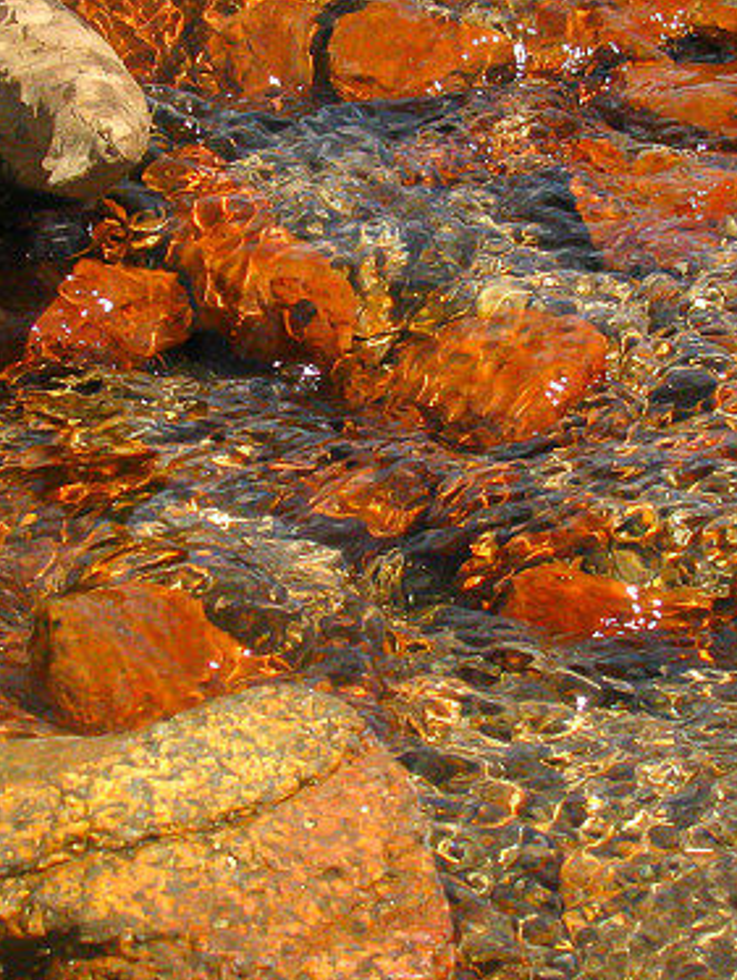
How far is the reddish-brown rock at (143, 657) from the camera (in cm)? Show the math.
Edge pixels: (32, 663), (256, 664)
Actual size ≈ 40.3 cm
Size in the image = √((256 - 32)² + (664 - 663)²) = 224 px
Focal length ≈ 1560 px
Distance from the camera = focal length · actual size / size in the image = 1560 · 40.3 / 224 = 280.7 cm
